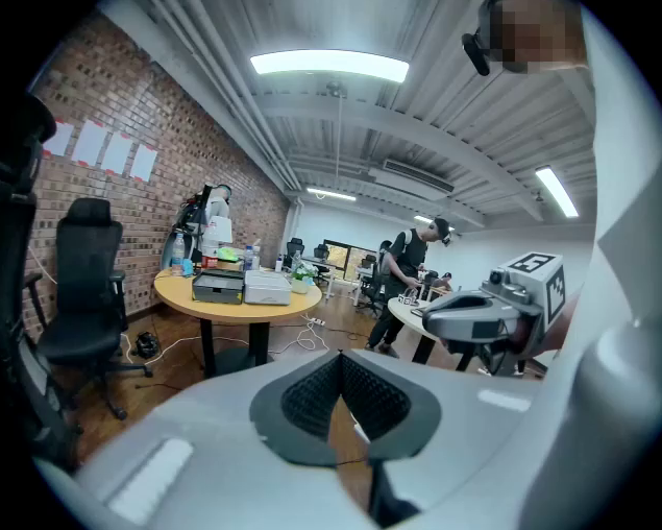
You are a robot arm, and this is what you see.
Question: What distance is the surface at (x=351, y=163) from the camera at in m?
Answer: 2.46

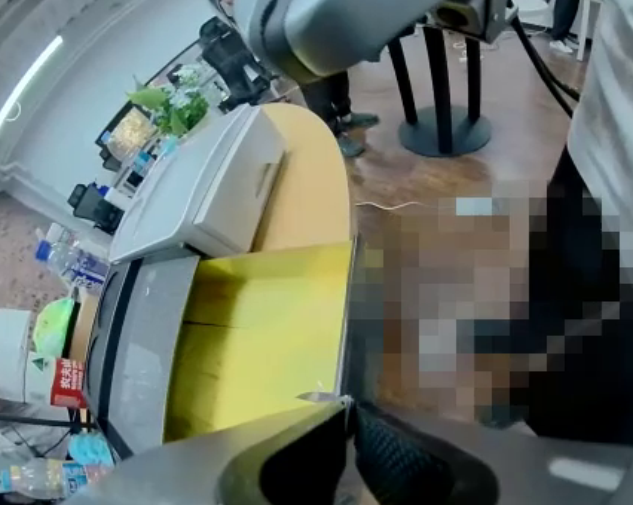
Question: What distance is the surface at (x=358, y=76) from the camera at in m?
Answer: 1.99

